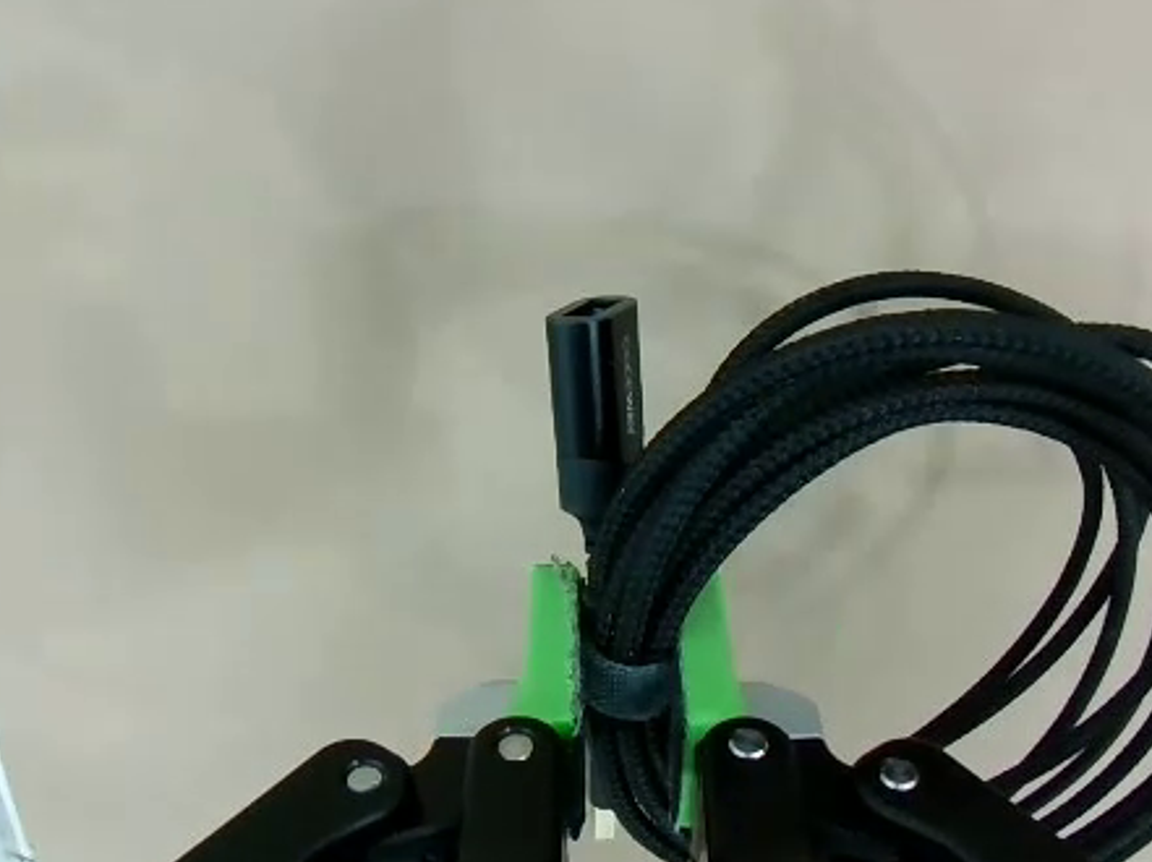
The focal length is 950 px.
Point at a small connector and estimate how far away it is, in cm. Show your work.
Pixel: (591, 387)
Opposite edges: (555, 422), (641, 416)
Size in pixels = √((641 − 555)² + (422 − 416)²) = 86 px
Real size ≈ 1.3 cm
Depth = focal length × real size / size in pixels = 950 × 1.3 / 86 = 14.4 cm
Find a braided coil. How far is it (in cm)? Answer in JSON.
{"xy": [1004, 466], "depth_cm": 22.1}
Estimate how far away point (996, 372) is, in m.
0.125
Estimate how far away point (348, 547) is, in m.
0.244
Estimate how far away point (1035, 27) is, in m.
0.186
